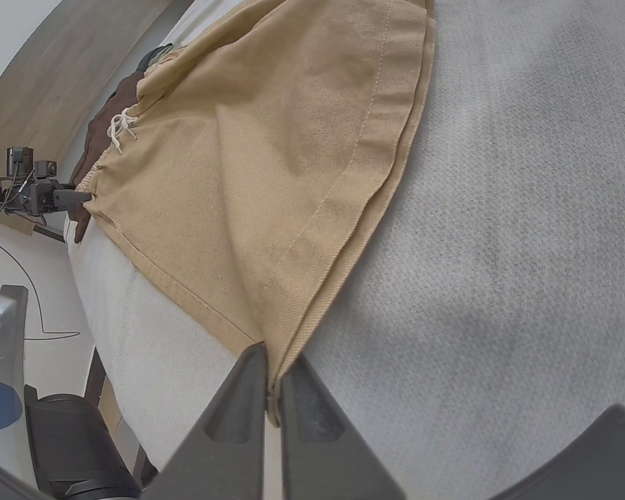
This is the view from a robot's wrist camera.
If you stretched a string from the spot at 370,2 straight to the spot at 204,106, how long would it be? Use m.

0.157

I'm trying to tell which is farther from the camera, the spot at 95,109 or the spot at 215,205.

spot at 95,109

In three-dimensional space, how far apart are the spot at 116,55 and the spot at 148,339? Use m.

1.160

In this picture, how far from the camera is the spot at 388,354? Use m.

0.083

